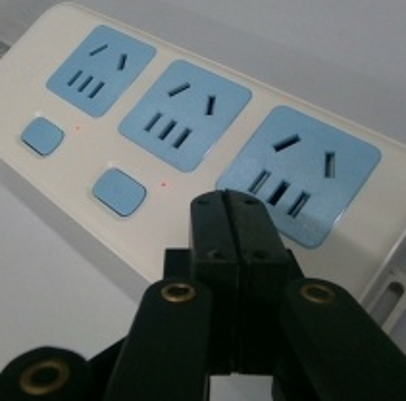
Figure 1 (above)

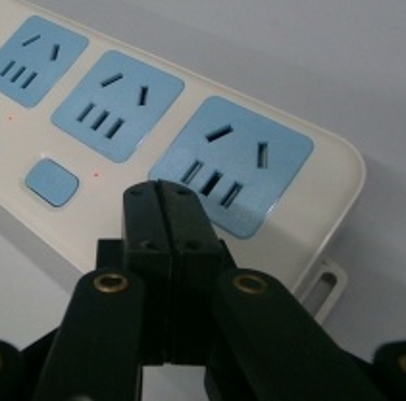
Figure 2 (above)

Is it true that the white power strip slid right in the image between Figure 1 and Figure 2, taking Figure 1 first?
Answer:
no
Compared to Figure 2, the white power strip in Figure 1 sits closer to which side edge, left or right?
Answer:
right
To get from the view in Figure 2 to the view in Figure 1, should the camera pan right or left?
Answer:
left
